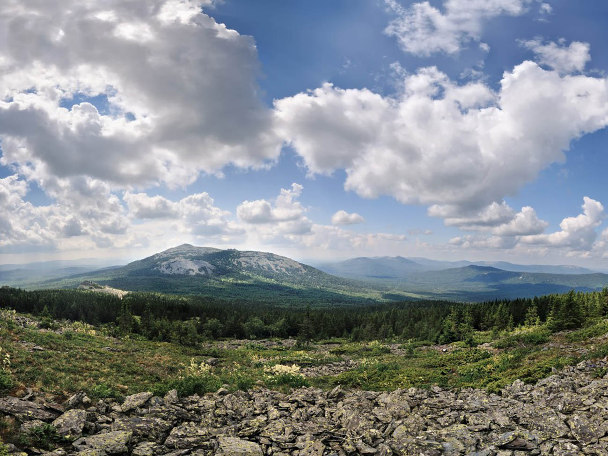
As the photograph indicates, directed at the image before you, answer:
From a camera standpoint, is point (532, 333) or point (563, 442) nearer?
point (563, 442)

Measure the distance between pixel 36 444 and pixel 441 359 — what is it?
40.5 meters

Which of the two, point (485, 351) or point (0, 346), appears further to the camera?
point (485, 351)

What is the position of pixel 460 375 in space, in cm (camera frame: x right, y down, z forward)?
(1640, 1549, 2958)

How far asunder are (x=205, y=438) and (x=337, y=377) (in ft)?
68.5

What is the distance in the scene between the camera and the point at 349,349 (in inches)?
2494

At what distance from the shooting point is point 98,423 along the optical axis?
1537 centimetres

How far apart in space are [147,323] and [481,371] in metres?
70.3

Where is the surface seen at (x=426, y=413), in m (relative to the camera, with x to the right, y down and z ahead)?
(7.69, 11.65, 17.73)

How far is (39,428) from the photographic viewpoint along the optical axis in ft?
44.2

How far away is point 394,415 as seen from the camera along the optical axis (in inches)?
699

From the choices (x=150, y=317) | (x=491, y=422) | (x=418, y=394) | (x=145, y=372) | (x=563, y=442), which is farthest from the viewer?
(x=150, y=317)

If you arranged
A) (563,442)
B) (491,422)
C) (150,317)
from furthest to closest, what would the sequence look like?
(150,317) > (491,422) > (563,442)

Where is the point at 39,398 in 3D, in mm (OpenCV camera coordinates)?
(-16534, 10637, 17625)

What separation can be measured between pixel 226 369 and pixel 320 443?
2870 cm

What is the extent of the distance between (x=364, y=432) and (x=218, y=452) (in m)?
7.66

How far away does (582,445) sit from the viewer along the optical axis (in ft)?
39.8

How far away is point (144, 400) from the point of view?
1844 cm

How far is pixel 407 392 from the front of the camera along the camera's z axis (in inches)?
880

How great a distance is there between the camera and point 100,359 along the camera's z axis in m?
31.1

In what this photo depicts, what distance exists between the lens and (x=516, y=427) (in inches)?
569

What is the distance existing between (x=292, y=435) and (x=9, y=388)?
18.0 meters

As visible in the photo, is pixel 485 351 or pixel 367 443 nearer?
pixel 367 443
